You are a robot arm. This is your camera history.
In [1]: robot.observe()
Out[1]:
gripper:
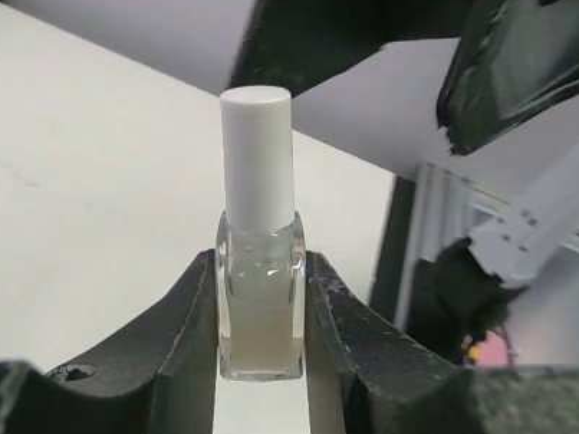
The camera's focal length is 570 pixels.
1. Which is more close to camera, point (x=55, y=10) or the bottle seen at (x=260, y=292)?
bottle seen at (x=260, y=292)
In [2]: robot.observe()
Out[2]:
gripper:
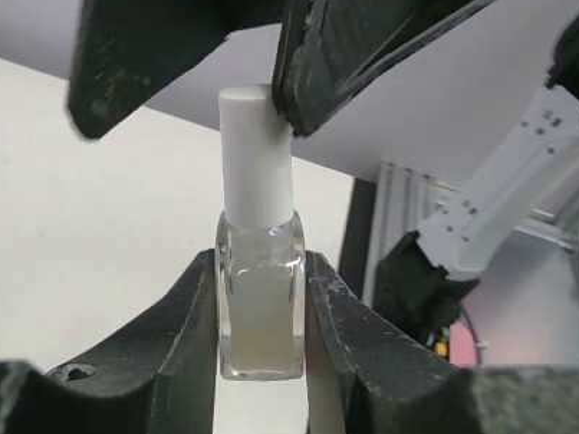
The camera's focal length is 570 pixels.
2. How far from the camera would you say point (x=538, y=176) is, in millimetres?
475
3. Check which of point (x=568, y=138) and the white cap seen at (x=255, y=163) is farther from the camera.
point (x=568, y=138)
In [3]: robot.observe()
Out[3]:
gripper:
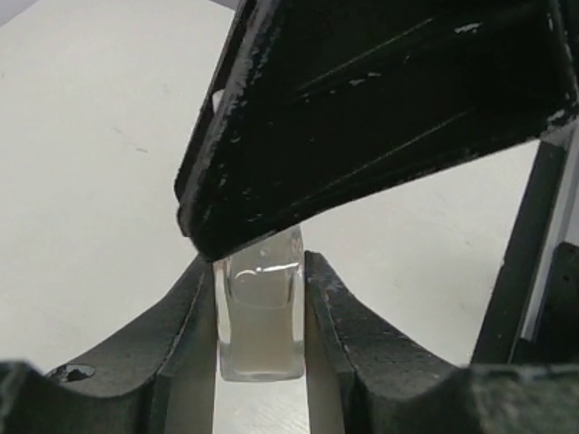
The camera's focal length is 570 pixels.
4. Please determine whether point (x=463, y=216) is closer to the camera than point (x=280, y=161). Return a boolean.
false
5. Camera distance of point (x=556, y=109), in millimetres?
105
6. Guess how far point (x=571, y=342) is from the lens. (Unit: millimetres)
533
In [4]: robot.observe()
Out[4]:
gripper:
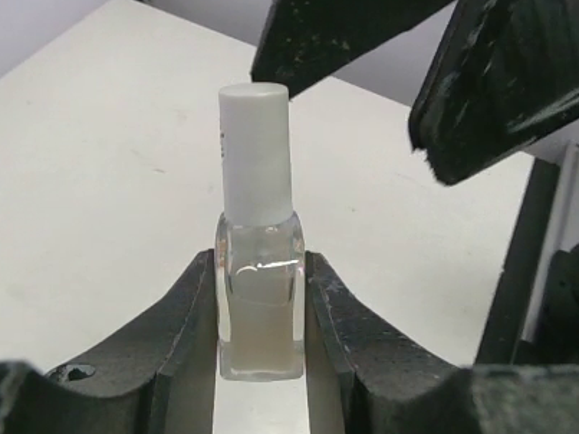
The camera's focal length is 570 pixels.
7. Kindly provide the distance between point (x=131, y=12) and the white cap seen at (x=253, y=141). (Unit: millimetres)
864
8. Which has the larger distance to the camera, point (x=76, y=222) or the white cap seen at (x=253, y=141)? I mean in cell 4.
point (x=76, y=222)
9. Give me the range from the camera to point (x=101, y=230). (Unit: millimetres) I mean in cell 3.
577
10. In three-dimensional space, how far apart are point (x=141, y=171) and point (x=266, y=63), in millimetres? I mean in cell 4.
561
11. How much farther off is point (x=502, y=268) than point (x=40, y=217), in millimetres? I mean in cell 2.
138
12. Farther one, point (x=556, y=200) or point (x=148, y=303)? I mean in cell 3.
point (x=556, y=200)
